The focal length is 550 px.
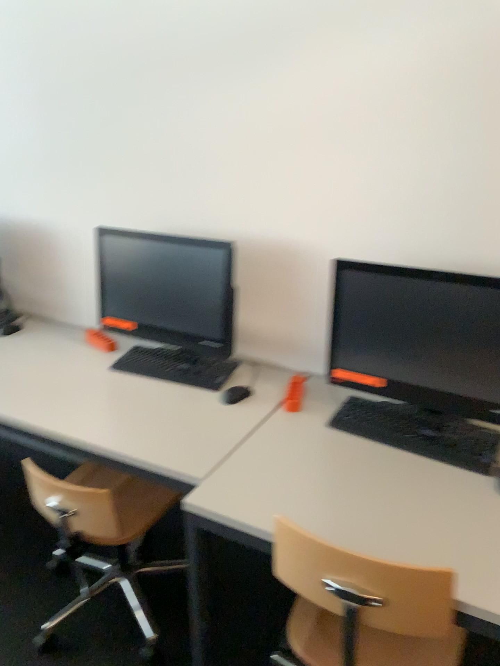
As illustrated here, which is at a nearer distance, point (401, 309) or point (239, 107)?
point (401, 309)

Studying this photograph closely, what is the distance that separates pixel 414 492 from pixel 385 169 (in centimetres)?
92

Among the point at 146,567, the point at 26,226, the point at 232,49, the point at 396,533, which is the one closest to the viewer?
the point at 396,533

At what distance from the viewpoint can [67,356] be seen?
6.78 feet

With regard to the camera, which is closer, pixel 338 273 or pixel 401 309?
pixel 401 309

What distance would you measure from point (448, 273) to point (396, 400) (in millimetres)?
412

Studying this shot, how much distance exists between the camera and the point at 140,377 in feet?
6.19

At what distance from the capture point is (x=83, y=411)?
5.51 feet

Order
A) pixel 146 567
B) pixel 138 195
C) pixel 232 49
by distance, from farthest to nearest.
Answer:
pixel 138 195, pixel 146 567, pixel 232 49

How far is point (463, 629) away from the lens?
108 cm

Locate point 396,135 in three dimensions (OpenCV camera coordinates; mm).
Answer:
(425, -551, 1603)

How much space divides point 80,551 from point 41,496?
381 mm

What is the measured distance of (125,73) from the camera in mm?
2006

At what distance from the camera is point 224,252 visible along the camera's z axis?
1.80m

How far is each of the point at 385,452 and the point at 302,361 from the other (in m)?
0.59

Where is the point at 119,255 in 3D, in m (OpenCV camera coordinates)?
(-0.47, -0.26, 2.02)

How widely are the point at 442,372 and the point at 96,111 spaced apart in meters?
1.59

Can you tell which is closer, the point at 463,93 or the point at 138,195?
the point at 463,93

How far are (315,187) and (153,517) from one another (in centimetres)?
117

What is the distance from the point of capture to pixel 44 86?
2.22 metres

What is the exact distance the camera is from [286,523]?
3.77 ft

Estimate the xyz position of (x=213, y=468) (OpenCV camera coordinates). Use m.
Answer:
(-0.09, 0.37, 1.42)

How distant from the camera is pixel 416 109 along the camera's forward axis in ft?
5.10
